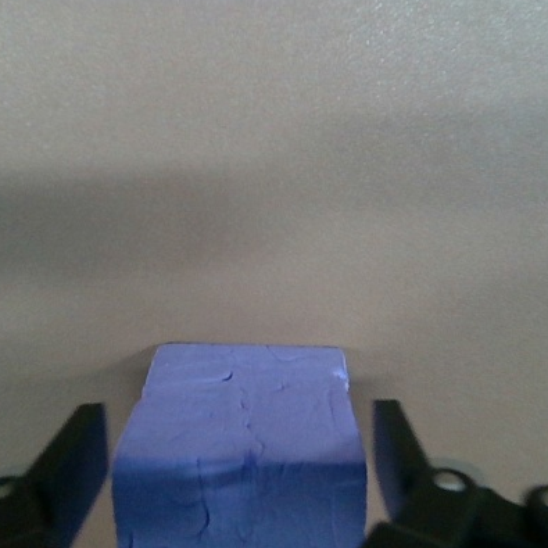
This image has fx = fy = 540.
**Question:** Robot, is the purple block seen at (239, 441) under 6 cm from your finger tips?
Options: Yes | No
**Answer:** Yes

